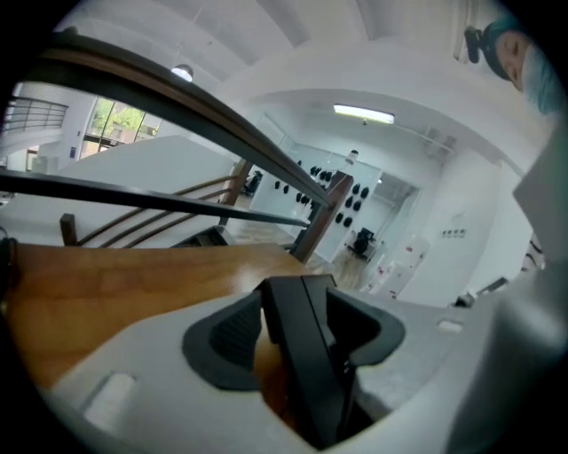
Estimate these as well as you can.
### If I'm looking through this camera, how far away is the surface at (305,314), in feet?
0.4

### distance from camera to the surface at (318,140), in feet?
10.9

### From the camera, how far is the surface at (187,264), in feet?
0.7

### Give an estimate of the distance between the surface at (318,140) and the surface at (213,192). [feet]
10.2

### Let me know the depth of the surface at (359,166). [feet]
9.3

